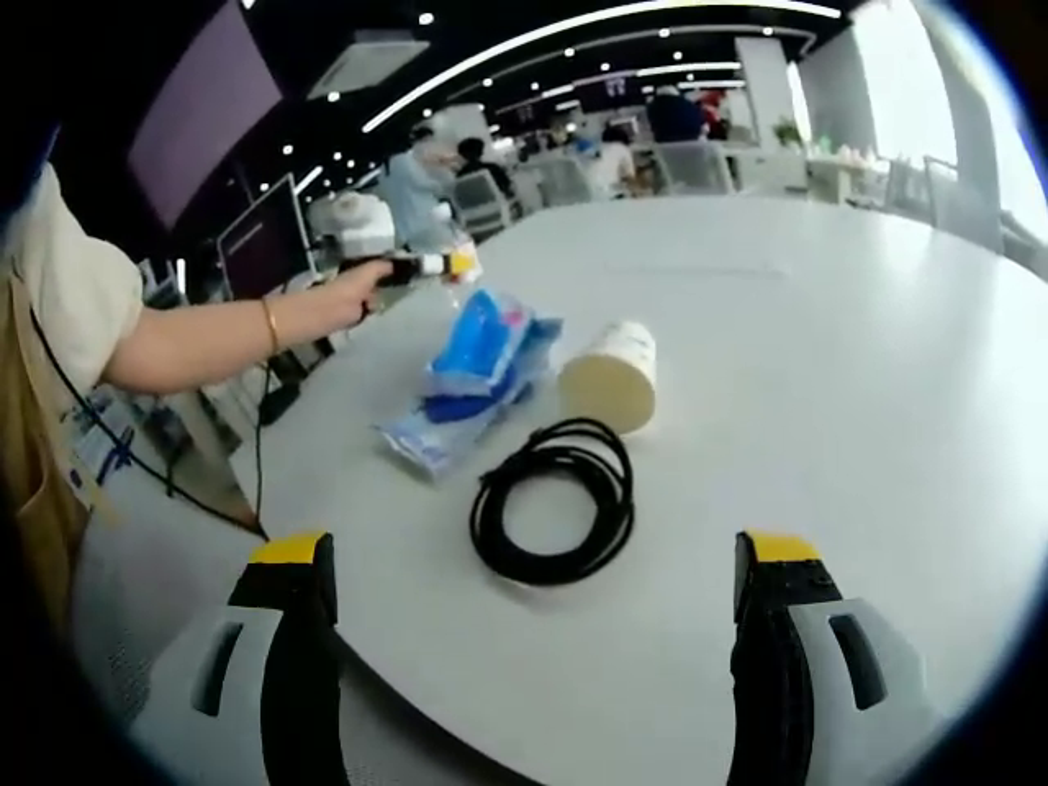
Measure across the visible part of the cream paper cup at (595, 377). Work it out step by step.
Physical size ≈ 6.9 cm
Opposite edges: (557, 377), (655, 377)
Size in pixels = 655 - 557 = 98 px
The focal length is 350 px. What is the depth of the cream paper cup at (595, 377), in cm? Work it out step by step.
Depth = focal length * physical size / size in pixels = 350 * 6.9 / 98 = 24.6 cm
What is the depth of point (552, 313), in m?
0.448
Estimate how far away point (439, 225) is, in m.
0.420
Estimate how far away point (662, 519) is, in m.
0.193
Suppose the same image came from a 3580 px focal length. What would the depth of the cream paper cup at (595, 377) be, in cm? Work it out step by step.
Depth = focal length * physical size / size in pixels = 3580 * 6.9 / 98 = 252.1 cm
